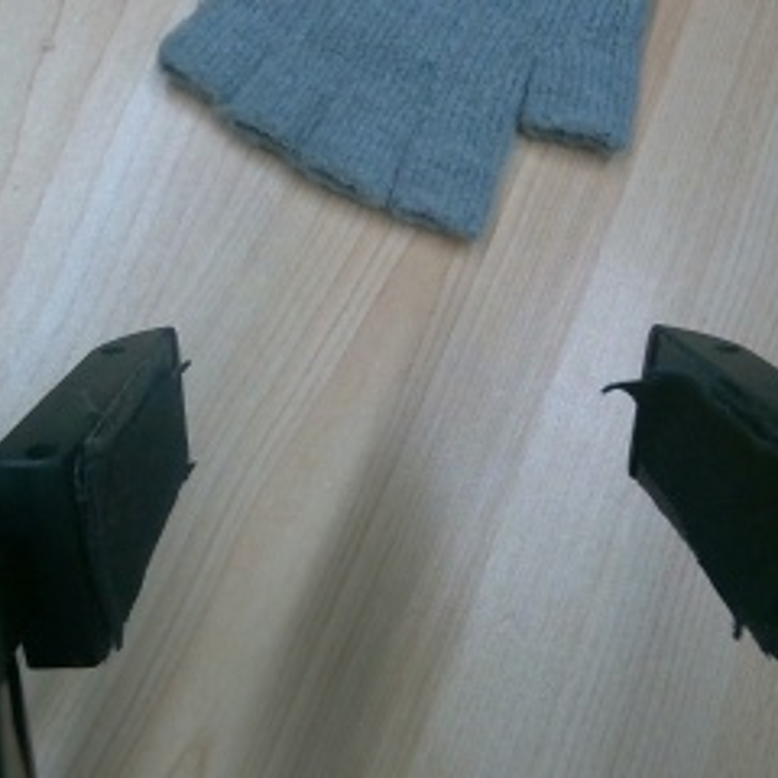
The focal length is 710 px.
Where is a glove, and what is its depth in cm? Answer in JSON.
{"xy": [387, 89], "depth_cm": 17.8}
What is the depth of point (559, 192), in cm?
18.3
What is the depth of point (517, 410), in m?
0.168
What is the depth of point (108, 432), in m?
0.077
